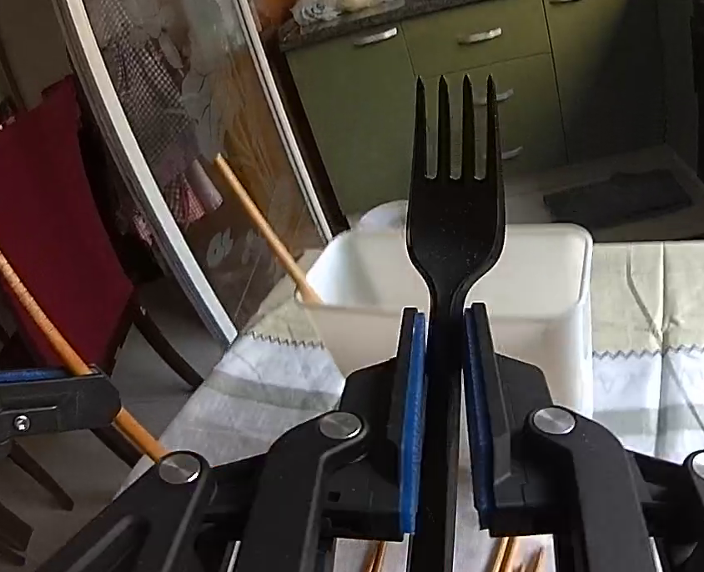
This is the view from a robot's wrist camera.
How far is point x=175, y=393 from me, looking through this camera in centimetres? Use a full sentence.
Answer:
Point x=175, y=393 appears at a camera distance of 160 cm.
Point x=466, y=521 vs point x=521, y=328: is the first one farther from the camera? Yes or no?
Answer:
yes
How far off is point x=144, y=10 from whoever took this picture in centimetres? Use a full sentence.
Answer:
Along the camera's viewing axis, point x=144, y=10 is 88 cm out.
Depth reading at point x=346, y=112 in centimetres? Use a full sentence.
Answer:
Point x=346, y=112 has a depth from the camera of 169 cm.
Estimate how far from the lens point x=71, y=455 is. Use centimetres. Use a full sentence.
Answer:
Point x=71, y=455 has a depth from the camera of 152 cm.
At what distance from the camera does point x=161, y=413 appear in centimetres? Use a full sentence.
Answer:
From where the picture was taken, point x=161, y=413 is about 155 cm away.
